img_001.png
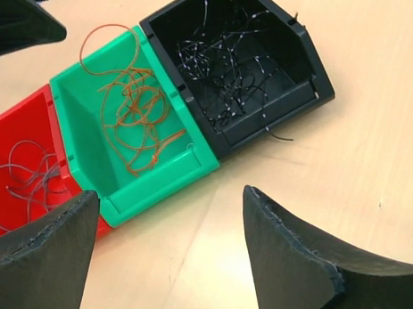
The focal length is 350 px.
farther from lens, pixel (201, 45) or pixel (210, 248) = pixel (201, 45)
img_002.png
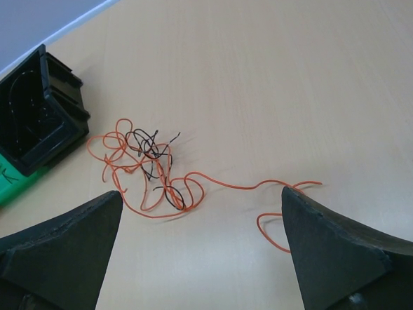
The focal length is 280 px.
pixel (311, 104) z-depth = 27.5 cm
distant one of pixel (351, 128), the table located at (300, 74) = the table located at (300, 74)
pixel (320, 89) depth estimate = 27.7 cm
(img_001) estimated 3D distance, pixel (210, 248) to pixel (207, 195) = 5.1 cm
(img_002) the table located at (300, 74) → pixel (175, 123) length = 15.8 cm
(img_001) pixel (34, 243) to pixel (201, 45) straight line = 36.8 cm
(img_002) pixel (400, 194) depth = 21.0 cm
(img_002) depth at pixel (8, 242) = 7.9 cm
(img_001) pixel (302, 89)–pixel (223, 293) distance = 18.7 cm
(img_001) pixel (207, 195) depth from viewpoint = 34.2 cm
